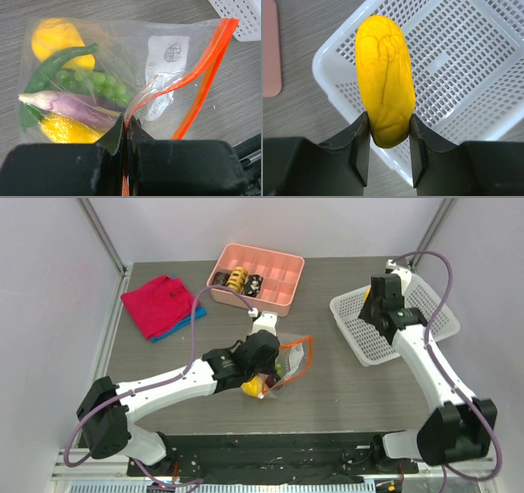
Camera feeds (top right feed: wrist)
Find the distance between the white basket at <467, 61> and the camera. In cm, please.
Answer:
31.7 cm
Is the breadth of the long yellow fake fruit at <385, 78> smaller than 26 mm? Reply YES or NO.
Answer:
NO
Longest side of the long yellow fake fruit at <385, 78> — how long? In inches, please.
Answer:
4.3 in
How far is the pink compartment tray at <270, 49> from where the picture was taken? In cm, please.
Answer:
34.5 cm
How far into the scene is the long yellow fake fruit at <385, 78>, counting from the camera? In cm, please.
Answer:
12.1 cm
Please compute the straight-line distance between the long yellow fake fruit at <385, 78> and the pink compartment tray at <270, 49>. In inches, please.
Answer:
14.1 in
